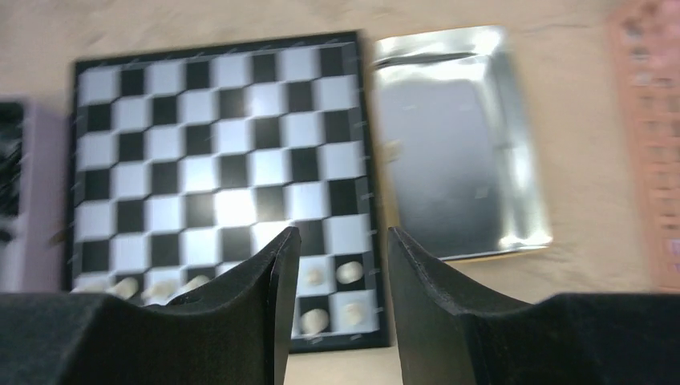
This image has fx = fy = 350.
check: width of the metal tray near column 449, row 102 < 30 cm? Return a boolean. true
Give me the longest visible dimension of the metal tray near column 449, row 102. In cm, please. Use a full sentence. The longest measurement of the metal tray near column 449, row 102 is around 19.7 cm.
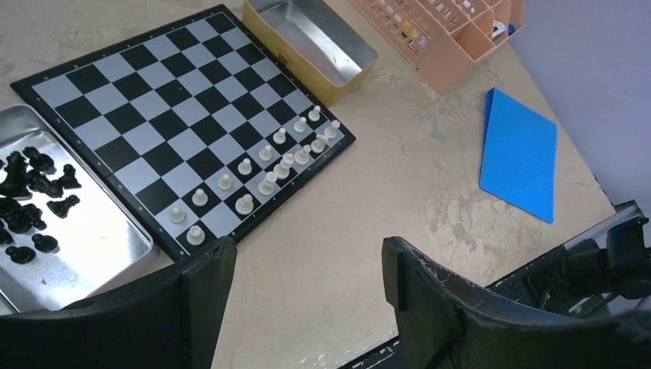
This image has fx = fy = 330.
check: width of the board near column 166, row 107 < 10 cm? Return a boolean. false
